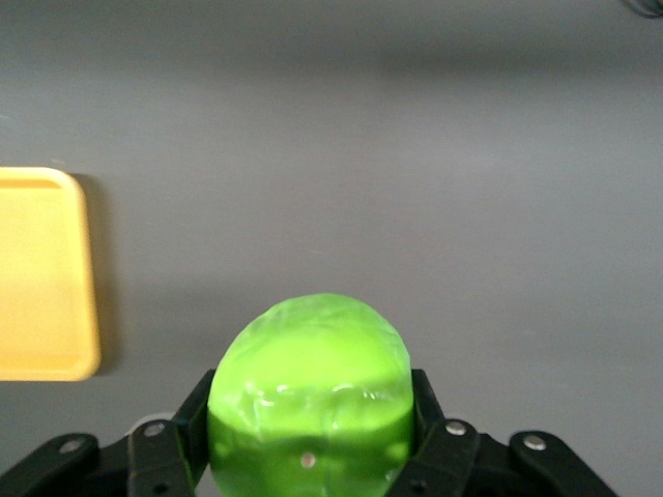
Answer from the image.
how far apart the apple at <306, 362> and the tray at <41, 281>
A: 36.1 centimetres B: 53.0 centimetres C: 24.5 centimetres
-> B: 53.0 centimetres
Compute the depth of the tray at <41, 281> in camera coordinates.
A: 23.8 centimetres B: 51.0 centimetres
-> B: 51.0 centimetres
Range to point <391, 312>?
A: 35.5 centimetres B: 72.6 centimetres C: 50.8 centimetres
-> C: 50.8 centimetres
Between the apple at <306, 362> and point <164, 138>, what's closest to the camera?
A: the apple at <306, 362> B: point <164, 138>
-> A: the apple at <306, 362>
